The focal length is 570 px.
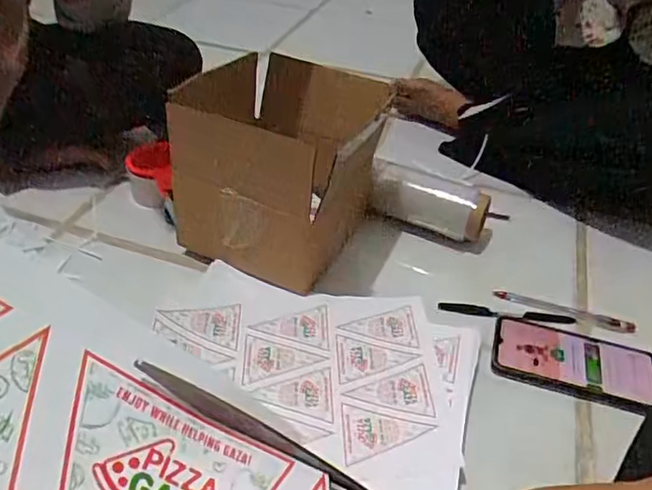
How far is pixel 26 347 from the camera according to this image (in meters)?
0.133

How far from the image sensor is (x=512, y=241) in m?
0.768

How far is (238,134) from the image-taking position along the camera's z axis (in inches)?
21.59

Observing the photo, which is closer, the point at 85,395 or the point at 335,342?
the point at 85,395

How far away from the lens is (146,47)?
0.759m

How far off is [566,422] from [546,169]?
0.512 m

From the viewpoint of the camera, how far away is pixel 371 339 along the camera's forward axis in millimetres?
586

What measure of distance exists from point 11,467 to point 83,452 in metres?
0.015

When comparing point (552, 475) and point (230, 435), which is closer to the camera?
point (230, 435)

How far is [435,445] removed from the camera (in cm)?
48.9

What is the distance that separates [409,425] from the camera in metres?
0.505

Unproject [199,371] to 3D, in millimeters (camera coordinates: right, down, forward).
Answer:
(-120, 120, 538)

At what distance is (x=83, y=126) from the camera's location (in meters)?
0.776

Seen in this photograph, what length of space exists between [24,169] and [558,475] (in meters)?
0.745

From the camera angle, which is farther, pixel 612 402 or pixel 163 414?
pixel 612 402

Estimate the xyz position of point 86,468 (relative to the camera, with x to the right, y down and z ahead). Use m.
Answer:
(-0.054, 0.050, 0.127)

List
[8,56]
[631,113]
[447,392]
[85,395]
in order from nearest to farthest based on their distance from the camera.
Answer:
[85,395]
[447,392]
[8,56]
[631,113]

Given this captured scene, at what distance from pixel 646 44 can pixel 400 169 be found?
0.449 m

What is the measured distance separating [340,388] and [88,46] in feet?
1.826

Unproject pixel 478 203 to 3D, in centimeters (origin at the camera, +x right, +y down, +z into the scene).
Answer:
(18.2, -5.0, 67.9)

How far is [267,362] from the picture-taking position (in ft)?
1.834

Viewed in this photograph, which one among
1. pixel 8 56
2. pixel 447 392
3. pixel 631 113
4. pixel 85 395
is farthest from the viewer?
pixel 631 113

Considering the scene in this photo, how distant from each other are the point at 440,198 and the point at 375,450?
33.6cm
